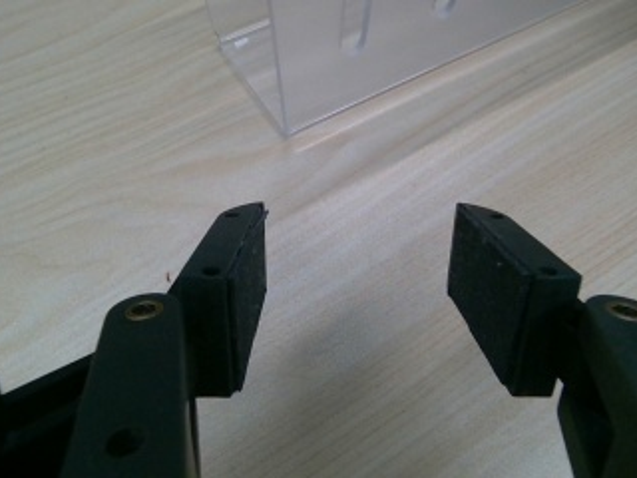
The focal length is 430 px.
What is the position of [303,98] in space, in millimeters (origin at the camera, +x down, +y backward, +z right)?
(-50, -153, -5)

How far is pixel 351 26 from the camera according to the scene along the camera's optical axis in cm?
13.8

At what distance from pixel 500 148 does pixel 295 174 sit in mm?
78

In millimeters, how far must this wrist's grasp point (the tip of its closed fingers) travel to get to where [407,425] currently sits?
51

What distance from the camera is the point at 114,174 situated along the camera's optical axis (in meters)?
0.16

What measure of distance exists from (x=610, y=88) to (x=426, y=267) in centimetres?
11.8

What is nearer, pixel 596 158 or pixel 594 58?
pixel 596 158

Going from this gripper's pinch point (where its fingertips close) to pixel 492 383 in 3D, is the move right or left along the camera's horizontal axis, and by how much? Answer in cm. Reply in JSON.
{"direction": "right", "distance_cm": 3.7}

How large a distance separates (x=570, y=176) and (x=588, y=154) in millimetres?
14

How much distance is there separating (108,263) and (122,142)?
0.170 feet

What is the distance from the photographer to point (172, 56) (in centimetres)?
18.9

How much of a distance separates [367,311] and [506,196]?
0.219ft

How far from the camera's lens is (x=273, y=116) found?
17.0 centimetres

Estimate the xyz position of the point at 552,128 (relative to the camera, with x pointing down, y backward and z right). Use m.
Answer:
(-0.043, -0.166, 0.092)

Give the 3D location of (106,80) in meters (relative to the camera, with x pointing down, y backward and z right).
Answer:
(-0.067, -0.183, -0.089)

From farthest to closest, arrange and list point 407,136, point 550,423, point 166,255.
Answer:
point 407,136 > point 166,255 > point 550,423

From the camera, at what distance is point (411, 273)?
5.46 inches

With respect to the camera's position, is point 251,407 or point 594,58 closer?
point 251,407

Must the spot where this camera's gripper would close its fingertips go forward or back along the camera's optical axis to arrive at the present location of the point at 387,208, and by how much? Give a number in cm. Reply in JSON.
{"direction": "forward", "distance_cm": 3.9}

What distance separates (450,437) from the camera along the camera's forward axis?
4.55 inches

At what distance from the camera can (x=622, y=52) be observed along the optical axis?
186 millimetres

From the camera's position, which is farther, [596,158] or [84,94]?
[84,94]

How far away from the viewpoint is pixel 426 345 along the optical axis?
0.13 metres

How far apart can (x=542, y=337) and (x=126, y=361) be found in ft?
0.21

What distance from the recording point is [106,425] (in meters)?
0.05

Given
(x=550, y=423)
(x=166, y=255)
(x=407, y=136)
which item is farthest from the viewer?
(x=407, y=136)

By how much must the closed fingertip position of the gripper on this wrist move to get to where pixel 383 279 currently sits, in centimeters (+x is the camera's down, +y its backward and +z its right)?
(1.1, -2.7, 0.8)
